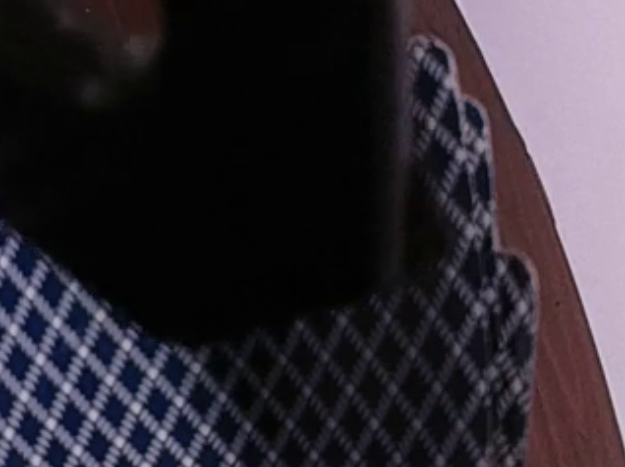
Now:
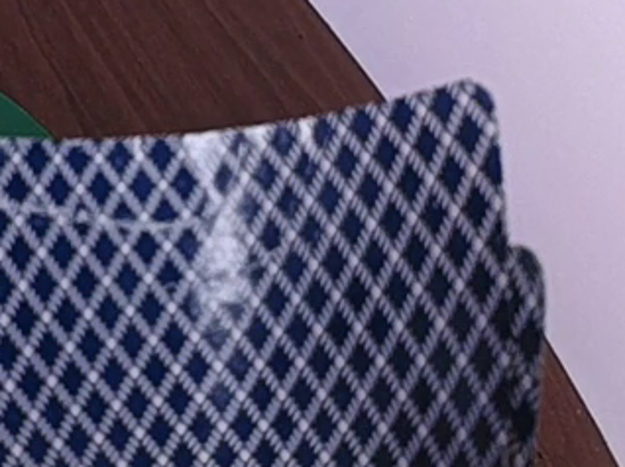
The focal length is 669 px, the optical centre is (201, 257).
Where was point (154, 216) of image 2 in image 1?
moved
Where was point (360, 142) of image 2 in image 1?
moved
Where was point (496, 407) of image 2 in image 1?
on the gripper
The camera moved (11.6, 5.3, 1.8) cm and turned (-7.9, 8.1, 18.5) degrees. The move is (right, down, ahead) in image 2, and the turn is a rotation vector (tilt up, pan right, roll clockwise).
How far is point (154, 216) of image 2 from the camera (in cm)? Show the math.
Match in image 1: it moved, so can't triangulate
Estimated depth ~ 5.6 cm
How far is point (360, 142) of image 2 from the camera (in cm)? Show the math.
Match in image 1: it moved, so can't triangulate
Estimated depth ~ 5.7 cm
